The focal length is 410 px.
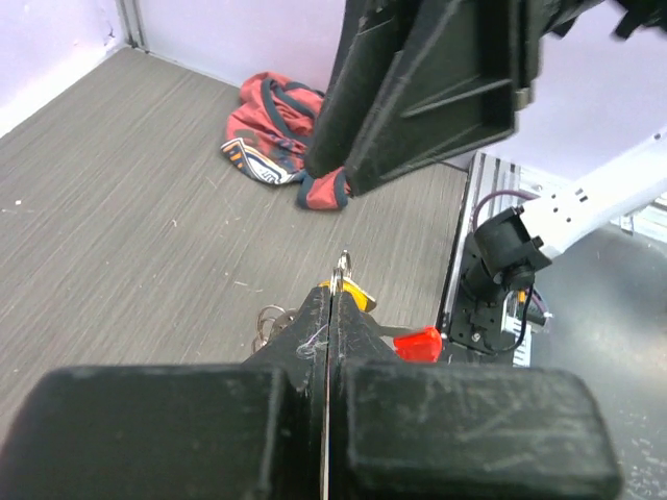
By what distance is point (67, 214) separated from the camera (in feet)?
1.83

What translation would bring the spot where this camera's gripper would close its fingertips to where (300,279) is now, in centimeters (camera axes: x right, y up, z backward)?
(-4.3, -2.2, -41.5)

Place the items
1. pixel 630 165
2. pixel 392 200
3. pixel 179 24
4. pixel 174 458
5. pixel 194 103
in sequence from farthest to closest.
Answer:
pixel 179 24, pixel 194 103, pixel 392 200, pixel 630 165, pixel 174 458

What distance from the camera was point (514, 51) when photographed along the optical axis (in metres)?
0.16

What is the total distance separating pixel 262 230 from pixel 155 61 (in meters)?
0.44

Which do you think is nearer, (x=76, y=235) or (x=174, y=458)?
(x=174, y=458)

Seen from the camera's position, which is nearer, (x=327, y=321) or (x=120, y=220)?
(x=327, y=321)

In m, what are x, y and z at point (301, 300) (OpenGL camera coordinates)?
(-0.043, -0.065, -0.547)

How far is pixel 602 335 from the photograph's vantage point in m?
0.60

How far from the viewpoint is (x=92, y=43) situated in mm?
746

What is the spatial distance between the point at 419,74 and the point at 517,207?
0.38 metres

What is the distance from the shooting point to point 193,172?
0.64 m

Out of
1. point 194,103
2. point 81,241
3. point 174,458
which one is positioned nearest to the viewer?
point 174,458

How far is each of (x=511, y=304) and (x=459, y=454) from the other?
0.62 m

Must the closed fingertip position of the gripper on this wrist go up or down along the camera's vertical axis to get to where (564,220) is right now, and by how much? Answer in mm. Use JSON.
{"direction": "up", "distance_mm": 52}

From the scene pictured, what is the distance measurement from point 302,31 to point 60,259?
0.53 meters

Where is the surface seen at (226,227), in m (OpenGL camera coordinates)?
(-0.155, 0.035, -0.591)

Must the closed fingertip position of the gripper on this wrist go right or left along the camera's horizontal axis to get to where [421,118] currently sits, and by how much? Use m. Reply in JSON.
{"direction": "right", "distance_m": 0.038}

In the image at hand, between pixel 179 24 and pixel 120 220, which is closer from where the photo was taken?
pixel 120 220

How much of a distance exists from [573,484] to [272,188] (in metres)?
0.64

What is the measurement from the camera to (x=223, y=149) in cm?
65.2

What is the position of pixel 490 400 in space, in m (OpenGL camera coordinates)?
(0.013, -0.012, -0.033)

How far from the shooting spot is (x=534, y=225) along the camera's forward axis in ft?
1.54

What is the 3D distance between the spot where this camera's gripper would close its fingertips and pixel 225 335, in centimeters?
38.7

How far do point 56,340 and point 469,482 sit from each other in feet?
1.81

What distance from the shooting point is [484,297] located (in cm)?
57.0

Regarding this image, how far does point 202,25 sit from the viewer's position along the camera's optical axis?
0.76 metres
